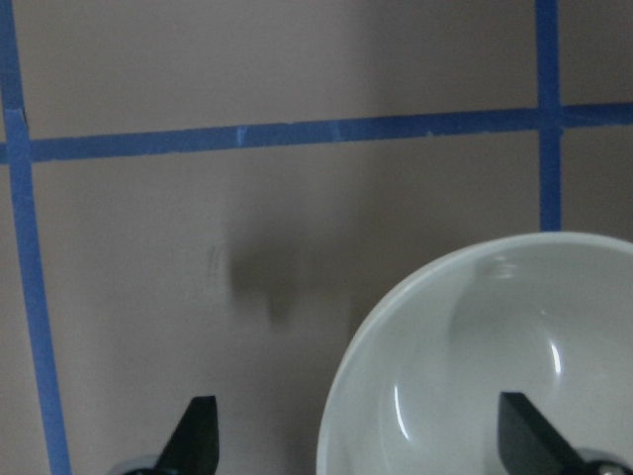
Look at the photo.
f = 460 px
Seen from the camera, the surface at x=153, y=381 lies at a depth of 21.3 cm.
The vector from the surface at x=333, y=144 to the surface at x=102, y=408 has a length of 16.2 cm.
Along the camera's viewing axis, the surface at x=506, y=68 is 20.0 cm out.
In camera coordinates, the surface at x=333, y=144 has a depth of 20.2 cm.
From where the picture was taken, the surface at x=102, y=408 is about 21.4 cm away.
